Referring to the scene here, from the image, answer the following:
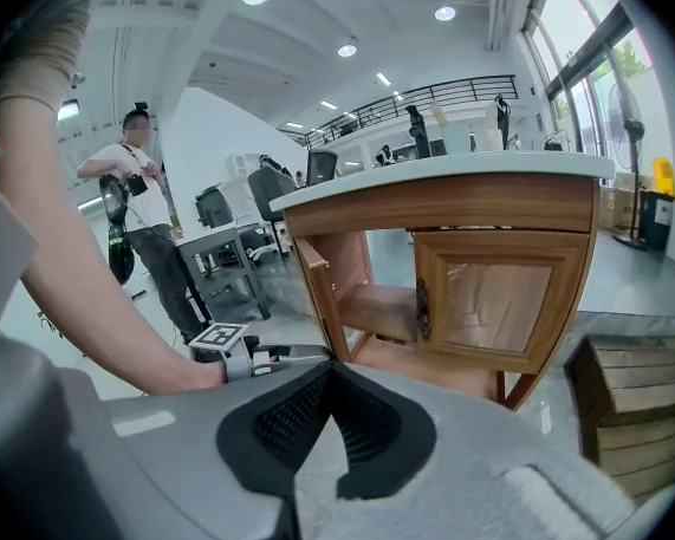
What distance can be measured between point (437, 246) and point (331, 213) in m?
0.19

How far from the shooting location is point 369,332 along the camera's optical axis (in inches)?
16.55

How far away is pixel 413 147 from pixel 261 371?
1338 millimetres

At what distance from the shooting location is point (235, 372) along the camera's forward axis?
0.17m

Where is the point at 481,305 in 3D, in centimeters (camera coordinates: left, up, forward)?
(-23.1, -5.5, 24.0)

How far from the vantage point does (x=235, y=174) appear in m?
2.70

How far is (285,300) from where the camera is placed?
4.178ft

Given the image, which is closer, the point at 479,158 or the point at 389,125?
the point at 479,158

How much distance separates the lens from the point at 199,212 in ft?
5.92

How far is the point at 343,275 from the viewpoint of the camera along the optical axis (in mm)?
555

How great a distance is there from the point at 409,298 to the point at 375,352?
0.31 m

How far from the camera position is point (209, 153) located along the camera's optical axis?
225.2cm

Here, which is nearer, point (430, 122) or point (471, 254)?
point (471, 254)

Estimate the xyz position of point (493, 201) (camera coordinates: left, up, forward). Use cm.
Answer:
(-19.1, 8.5, 17.2)

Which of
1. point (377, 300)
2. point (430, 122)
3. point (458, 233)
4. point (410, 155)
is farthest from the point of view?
point (430, 122)

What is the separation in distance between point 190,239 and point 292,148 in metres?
4.50

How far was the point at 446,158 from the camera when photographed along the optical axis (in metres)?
0.17

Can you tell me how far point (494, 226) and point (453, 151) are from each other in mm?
338

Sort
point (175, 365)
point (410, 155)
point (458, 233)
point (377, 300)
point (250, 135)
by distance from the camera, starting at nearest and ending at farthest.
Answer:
point (175, 365), point (458, 233), point (377, 300), point (410, 155), point (250, 135)

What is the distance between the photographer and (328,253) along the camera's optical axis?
489 millimetres

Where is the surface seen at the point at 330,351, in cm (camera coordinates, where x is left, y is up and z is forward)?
(1.0, -11.3, 23.4)

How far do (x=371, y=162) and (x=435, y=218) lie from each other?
20.343 feet

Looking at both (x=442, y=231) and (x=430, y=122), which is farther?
(x=430, y=122)
